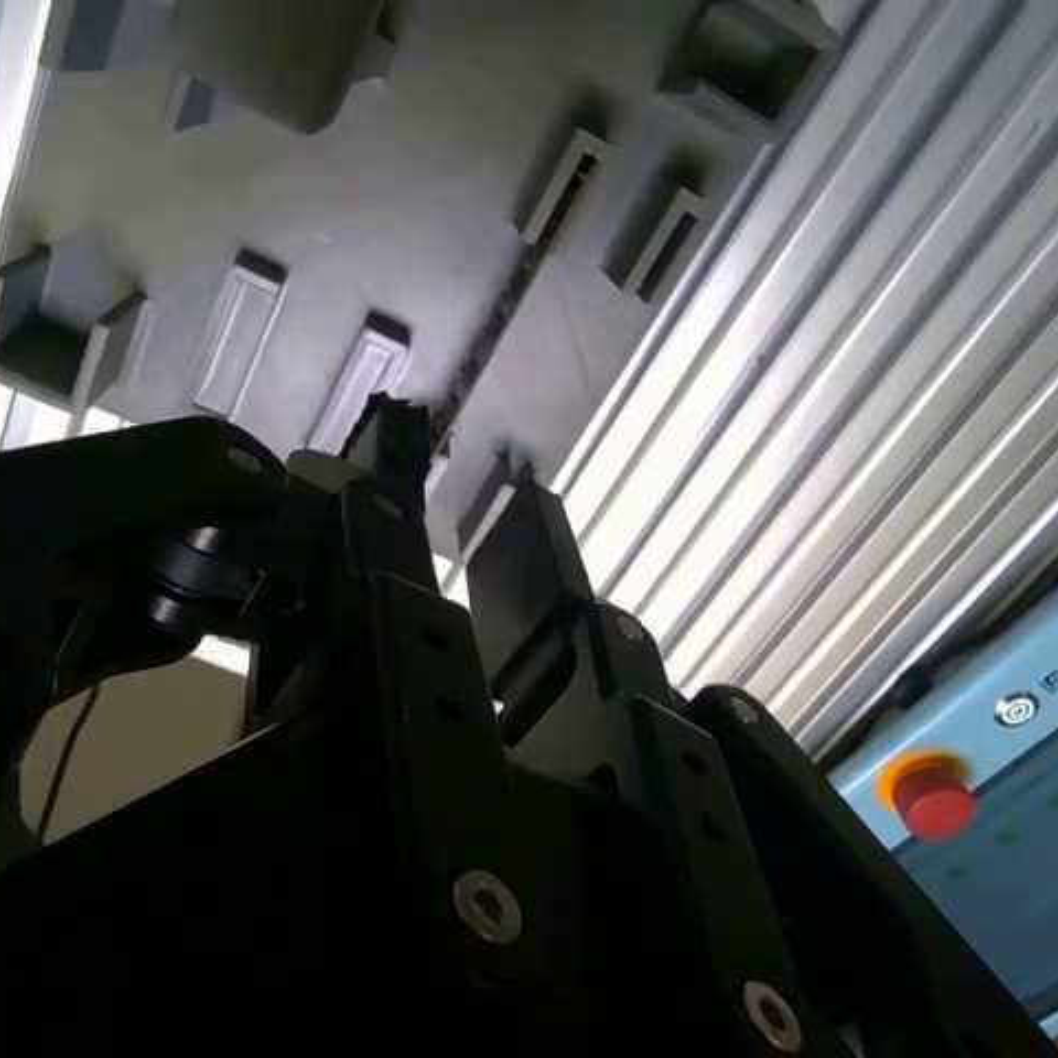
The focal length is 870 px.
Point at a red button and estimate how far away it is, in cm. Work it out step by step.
Position in the image: (937, 805)
Endpoints: (919, 770), (952, 835)
Size in the image = sqrt((952 - 919)^2 + (835 - 770)^2) = 73 px
Physical size ≈ 3.0 cm
Depth = focal length * physical size / size in the image = 870 * 3.0 / 73 = 35.8 cm
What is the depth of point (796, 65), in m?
0.237
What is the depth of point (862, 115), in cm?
27.5
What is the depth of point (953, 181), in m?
0.284
